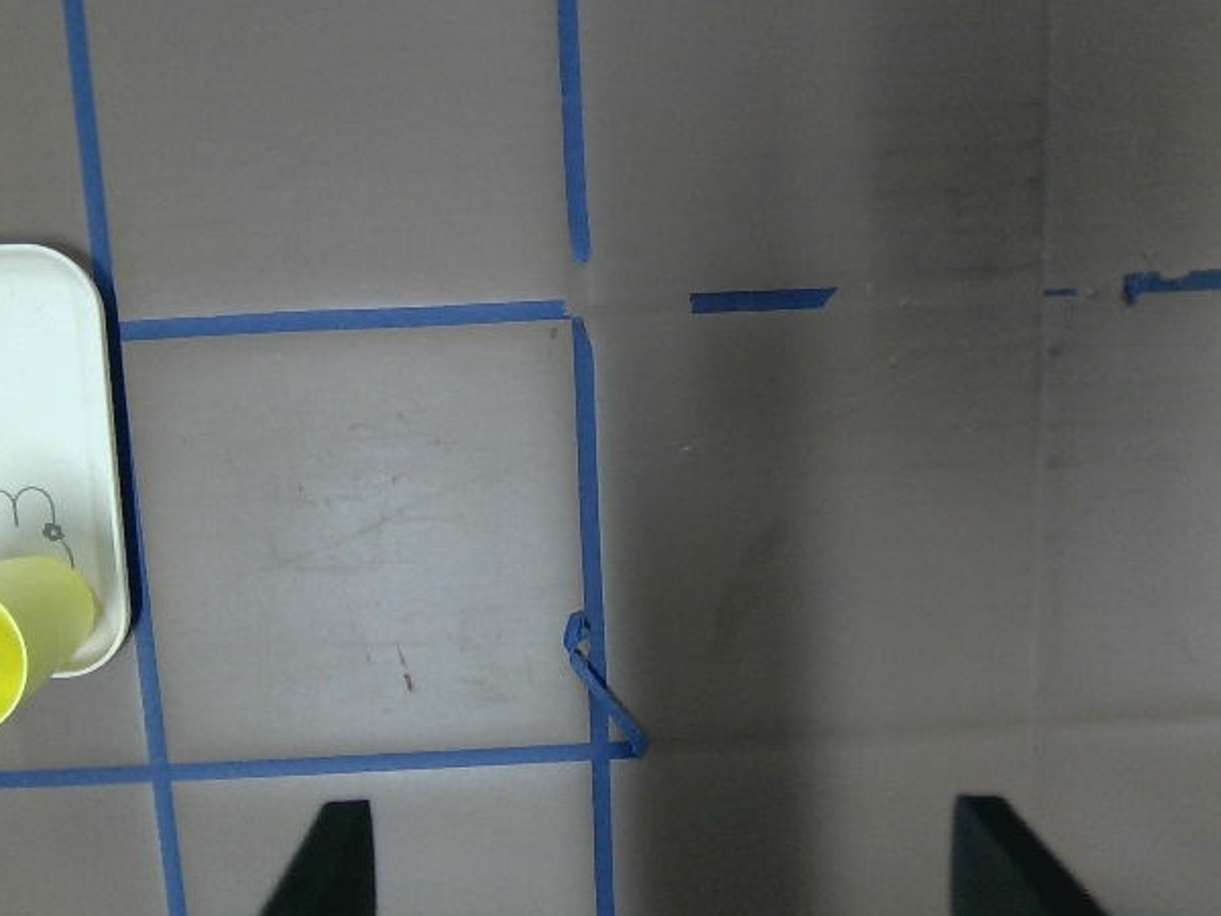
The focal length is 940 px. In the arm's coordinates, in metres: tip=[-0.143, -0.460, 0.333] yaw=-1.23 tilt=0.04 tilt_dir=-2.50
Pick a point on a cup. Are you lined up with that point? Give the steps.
Cup: at (17, 613)
Where the gripper would land: (611, 486)
Error right in the picture ~ -0.267 m
Error up in the picture ~ -0.040 m
Picture right, in the arm's axes = (cos(yaw), sin(yaw)) = (cos(-1.23), sin(-1.23)) = (0.334, -0.942)
Picture up, in the arm's axes = (-sin(yaw), cos(yaw)) = (0.942, 0.334)
Move = error right * picture right + error up * picture up = -0.267 * (0.334, -0.942) + (-0.040) * (0.942, 0.334) = (-0.127, 0.238) m
Goal = tip + move = (-0.143, -0.460) + (-0.127, 0.238) = (-0.270, -0.222) m
Length of the move = sqrt((-0.127)**2 + 0.238**2) = 0.270 m
Lined up (within 0.02 m)? 0.270 >= 0.02, so no
